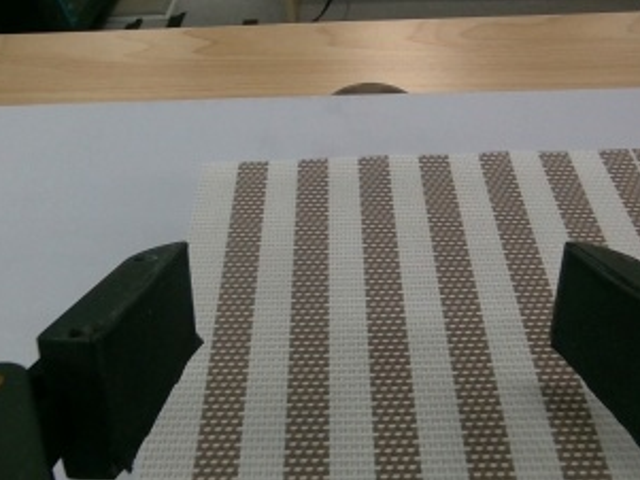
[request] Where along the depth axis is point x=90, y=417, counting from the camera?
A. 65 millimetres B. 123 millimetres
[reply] A
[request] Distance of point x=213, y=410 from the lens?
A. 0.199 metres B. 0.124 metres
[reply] B
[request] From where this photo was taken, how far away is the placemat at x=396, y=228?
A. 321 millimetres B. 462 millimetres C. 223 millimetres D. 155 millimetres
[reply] D
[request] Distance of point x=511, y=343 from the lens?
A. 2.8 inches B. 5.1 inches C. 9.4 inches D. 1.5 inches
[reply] B
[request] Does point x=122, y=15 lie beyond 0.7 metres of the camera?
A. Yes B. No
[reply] A
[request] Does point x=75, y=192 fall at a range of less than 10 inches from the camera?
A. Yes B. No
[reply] A
